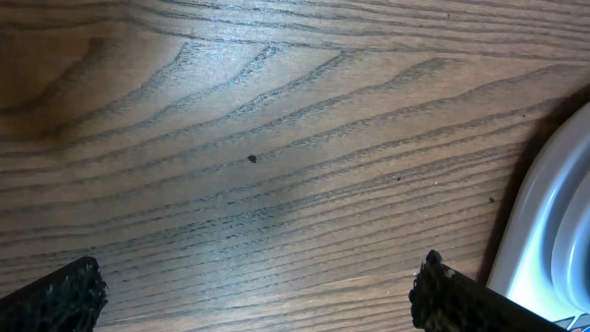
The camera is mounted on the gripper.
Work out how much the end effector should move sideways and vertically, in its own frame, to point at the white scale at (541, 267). 0.169 m to the right, then 0.075 m down
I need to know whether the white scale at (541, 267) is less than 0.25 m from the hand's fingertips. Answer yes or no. yes
